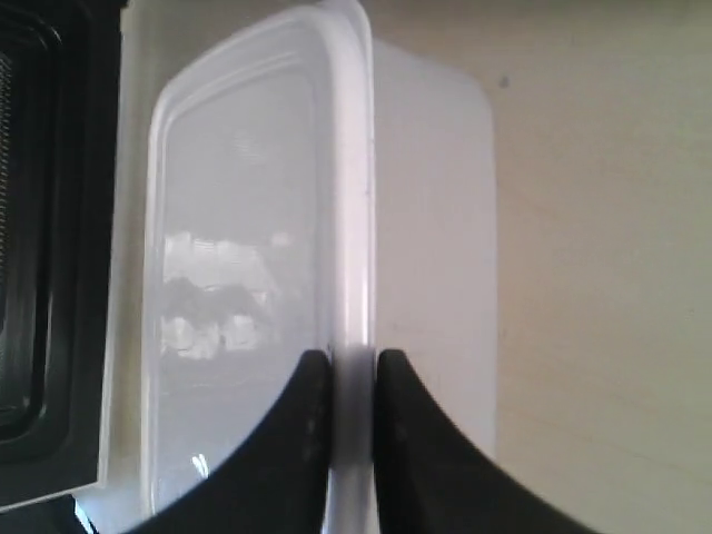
the surface at (118, 171) farther than the surface at (513, 289) by - 8 inches.
the surface at (33, 101) depth from viewpoint - 14 inches.
Euclidean distance the surface at (118, 171) to the surface at (574, 155) - 13 inches.
camera-to-surface at (32, 429) distance - 15 inches.
line length the surface at (33, 101) to the surface at (508, 401) - 14 inches.
lens-to-surface at (508, 401) distance - 8 inches.
the surface at (32, 429) ↔ the surface at (513, 289) distance - 13 inches.
the surface at (557, 412) camera range - 8 inches.
